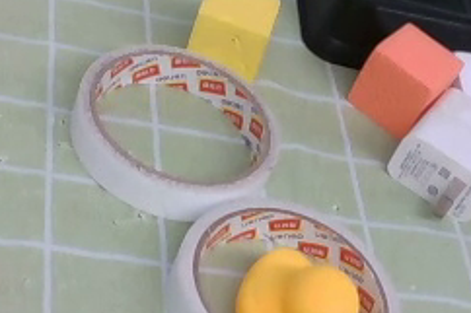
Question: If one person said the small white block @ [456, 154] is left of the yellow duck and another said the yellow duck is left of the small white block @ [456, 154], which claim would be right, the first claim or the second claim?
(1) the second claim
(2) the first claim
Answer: 1

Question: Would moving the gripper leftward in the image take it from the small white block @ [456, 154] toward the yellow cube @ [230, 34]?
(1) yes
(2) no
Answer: 1

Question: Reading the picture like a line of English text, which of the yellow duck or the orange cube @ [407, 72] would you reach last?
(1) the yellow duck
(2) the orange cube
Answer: 2

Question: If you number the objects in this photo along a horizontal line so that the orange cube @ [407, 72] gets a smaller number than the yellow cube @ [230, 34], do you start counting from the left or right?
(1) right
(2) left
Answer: 1

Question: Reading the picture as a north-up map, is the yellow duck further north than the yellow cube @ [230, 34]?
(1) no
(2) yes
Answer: 1

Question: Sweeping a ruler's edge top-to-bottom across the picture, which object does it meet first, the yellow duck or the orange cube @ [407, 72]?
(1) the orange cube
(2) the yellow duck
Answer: 1

